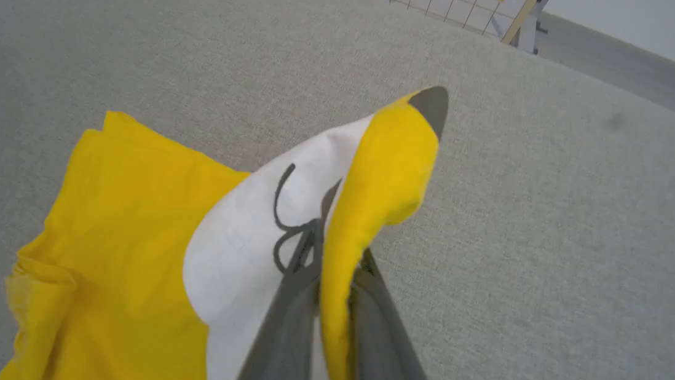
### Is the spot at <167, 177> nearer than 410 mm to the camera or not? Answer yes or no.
Yes

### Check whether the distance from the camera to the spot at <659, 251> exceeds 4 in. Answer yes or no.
Yes

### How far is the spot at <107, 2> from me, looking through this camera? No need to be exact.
28 cm

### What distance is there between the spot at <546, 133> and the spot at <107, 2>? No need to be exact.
41 cm

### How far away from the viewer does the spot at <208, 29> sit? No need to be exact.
27 cm

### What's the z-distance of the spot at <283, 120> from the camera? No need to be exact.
23 cm

